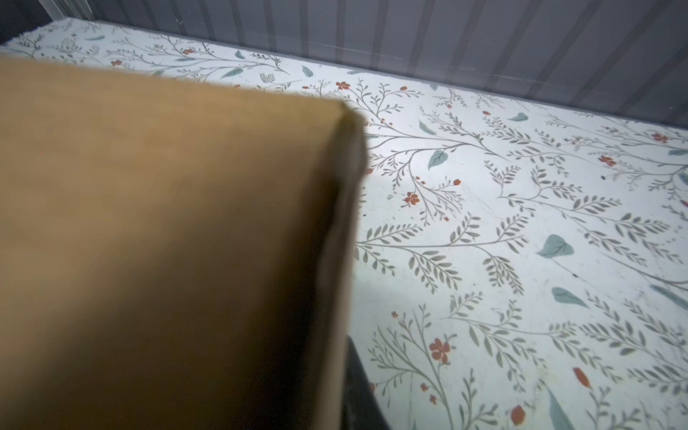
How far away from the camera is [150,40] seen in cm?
37.1

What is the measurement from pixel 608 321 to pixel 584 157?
0.555 ft

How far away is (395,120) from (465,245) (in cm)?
15.4

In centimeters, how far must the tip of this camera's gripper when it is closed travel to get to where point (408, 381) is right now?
8.3

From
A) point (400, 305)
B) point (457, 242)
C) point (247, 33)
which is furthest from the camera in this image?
point (247, 33)

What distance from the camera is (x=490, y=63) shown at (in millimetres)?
329

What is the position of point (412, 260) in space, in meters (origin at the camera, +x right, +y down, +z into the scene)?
(0.063, 0.037, 0.187)

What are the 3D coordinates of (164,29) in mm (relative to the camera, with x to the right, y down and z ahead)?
(-297, -300, 431)

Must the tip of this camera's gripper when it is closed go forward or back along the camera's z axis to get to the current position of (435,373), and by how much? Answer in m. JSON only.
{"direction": "forward", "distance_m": 0.053}

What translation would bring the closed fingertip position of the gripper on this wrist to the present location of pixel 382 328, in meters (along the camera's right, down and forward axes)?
(0.035, 0.024, 0.066)

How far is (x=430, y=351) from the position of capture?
0.154 metres

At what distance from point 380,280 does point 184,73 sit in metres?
0.349

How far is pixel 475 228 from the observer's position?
0.670 feet

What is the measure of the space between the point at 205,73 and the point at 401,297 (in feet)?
1.155

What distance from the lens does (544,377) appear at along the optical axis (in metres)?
0.147

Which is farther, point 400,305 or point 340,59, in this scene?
point 340,59

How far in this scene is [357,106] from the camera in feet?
0.962

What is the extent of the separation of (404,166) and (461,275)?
108mm

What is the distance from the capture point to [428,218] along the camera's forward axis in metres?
0.208

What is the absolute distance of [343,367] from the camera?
0.070 m

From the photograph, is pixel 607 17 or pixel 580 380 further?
pixel 607 17

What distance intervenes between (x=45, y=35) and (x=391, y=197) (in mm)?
572

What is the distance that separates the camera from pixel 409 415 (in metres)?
0.136

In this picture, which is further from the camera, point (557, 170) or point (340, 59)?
point (340, 59)

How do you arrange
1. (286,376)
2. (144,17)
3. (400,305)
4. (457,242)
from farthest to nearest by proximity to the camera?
(144,17)
(457,242)
(400,305)
(286,376)

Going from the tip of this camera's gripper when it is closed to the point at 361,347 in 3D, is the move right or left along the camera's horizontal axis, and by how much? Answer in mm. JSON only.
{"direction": "right", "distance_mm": 20}

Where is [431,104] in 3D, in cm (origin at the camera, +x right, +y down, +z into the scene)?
(12.4, -12.2, 30.0)
